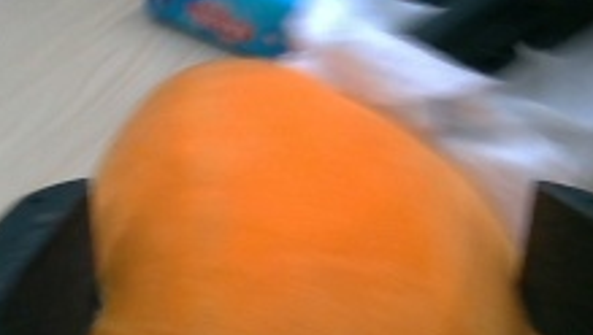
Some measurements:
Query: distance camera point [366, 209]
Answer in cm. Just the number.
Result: 9.2
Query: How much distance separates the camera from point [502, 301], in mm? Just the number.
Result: 97
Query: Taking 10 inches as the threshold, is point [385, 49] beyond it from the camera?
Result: no
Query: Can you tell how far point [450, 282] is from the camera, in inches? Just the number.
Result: 3.6
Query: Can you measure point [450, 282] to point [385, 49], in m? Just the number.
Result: 0.062
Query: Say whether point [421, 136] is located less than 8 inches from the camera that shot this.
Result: yes
